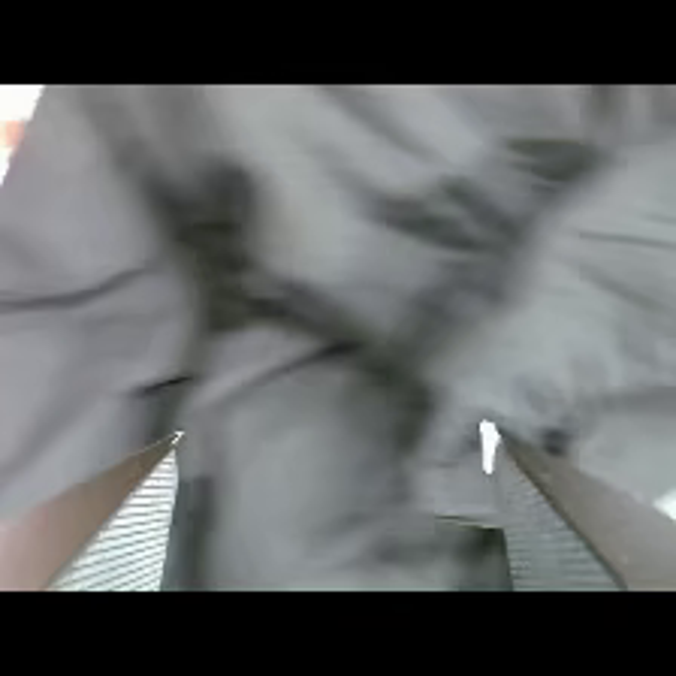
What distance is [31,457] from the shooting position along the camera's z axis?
318 millimetres

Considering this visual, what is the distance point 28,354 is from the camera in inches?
12.38
